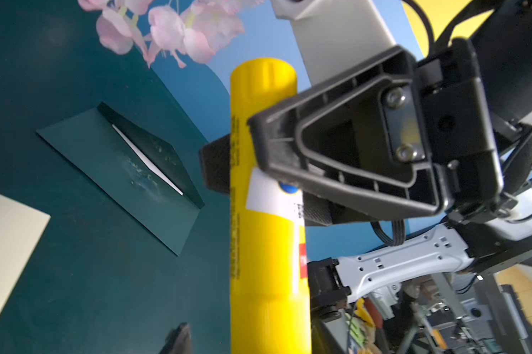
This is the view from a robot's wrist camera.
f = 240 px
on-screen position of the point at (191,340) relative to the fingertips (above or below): below
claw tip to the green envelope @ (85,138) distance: 13 inches
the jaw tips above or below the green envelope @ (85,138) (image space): below
